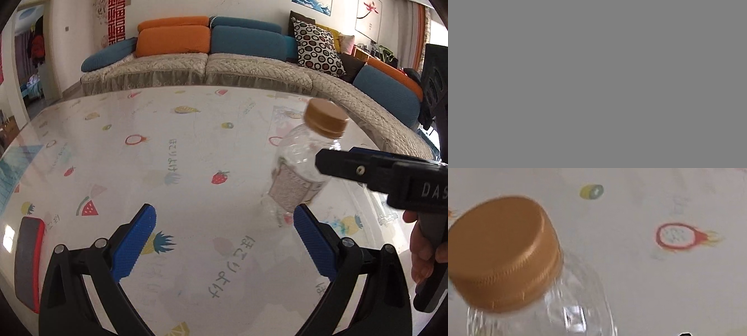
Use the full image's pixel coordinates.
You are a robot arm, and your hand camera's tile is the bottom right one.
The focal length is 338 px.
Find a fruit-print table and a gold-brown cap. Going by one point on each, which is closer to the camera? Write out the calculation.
Fruit-print table: pixel (714, 279), depth ≈ 23.9 cm
Gold-brown cap: pixel (501, 251), depth ≈ 10.2 cm
Depths: 10.2 < 23.9
Answer: gold-brown cap
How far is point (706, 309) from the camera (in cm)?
22.4
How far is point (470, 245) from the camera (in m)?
0.108
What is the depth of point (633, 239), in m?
0.290
